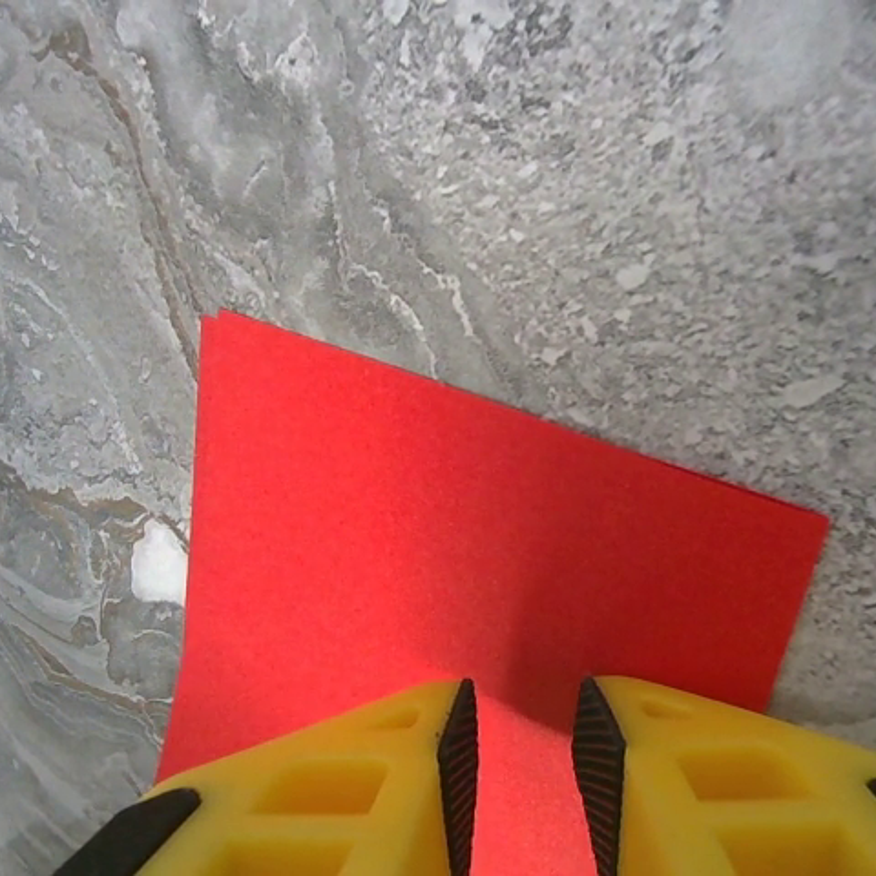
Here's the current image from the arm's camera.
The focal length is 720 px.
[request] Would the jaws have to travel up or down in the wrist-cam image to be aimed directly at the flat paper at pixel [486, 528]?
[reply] up
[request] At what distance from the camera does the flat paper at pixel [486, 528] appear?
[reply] 95mm
